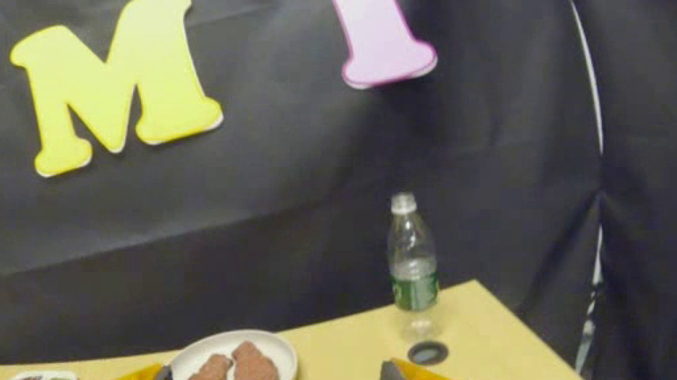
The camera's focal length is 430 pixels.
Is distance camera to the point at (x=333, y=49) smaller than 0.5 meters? Nope.
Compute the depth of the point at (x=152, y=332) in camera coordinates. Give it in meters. 0.679 meters.
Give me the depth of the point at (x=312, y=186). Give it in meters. 0.702 meters.
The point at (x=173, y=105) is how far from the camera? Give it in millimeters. 669 millimeters.
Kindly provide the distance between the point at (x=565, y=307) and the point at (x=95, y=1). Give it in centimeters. 119.5 centimeters.
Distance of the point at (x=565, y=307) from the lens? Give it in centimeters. 82.6 centimeters.
